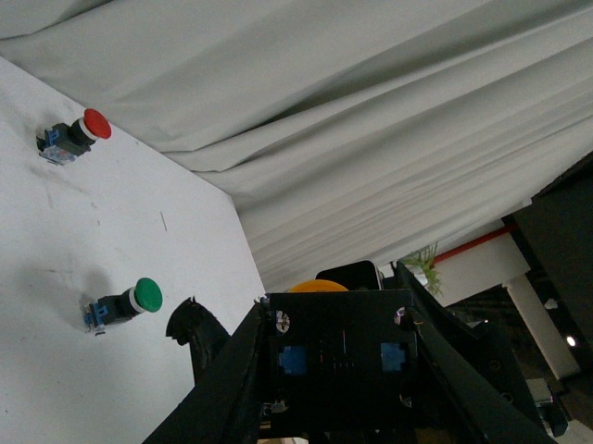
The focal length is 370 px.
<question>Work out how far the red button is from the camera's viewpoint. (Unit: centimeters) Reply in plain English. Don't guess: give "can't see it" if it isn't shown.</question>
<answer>The red button sits 42.4 centimetres from the camera.</answer>
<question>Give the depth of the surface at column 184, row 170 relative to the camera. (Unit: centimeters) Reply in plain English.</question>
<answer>The camera sees the surface at column 184, row 170 at a depth of 78.0 centimetres.</answer>
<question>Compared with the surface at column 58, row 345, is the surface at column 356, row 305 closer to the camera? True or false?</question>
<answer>true</answer>
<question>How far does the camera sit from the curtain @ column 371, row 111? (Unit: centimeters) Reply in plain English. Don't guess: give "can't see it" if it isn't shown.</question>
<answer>The z-distance from the camera to the curtain @ column 371, row 111 is 78.5 centimetres.</answer>
